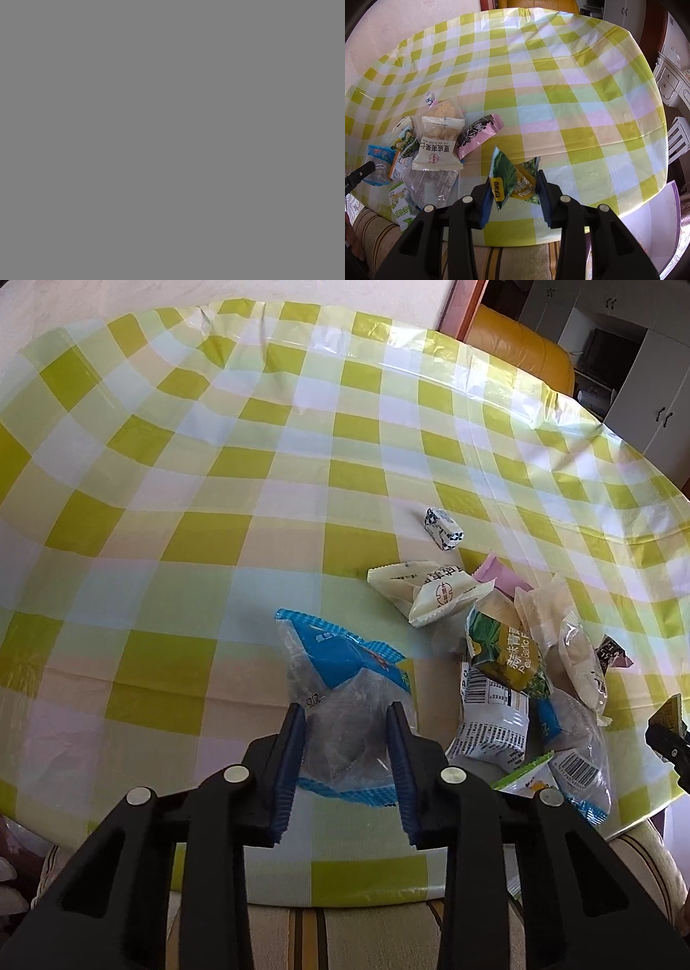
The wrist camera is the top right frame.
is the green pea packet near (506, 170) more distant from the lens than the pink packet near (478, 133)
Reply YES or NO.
NO
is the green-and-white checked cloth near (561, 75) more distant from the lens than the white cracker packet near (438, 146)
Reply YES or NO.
YES
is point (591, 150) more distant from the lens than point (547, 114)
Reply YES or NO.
NO
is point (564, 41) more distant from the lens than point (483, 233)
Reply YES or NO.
YES
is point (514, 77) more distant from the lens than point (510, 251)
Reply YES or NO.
YES
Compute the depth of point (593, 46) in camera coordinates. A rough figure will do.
23 centimeters
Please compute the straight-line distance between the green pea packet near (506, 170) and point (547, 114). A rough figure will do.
14 centimeters
